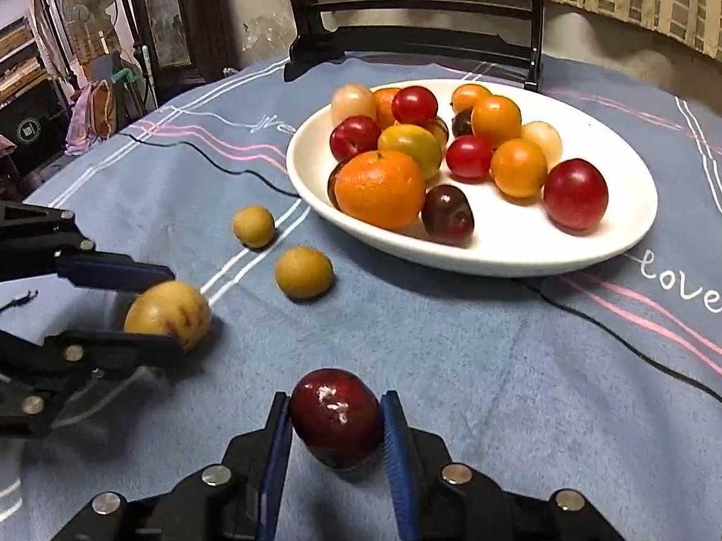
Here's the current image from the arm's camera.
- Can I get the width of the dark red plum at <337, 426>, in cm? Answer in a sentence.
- In reality, the dark red plum at <337, 426> is 3.1 cm wide.
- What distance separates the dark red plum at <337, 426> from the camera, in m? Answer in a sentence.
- The dark red plum at <337, 426> appears at a camera distance of 0.103 m.
